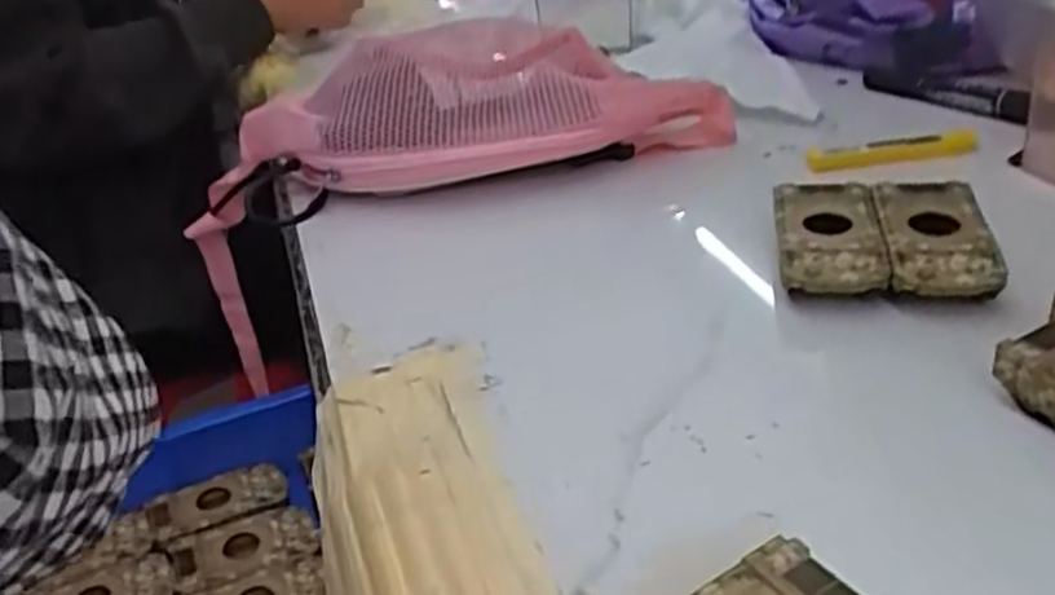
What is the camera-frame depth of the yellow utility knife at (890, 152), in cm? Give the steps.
Edge pixels: (806, 161), (976, 139)
Real size across the view ≈ 10.8 cm
Size in the image = √((976 - 806)² + (161 - 139)²) = 171 px
Focal length ≈ 930 px
Distance = focal length × real size / size in the image = 930 × 10.8 / 171 = 58.7 cm
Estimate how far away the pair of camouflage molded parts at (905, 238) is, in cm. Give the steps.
Edge pixels: (777, 244), (999, 246)
Real size across the view ≈ 11.2 cm
Size in the image = √((999 - 777)² + (246 - 244)²) = 222 px
Distance = focal length × real size / size in the image = 930 × 11.2 / 222 = 46.9 cm
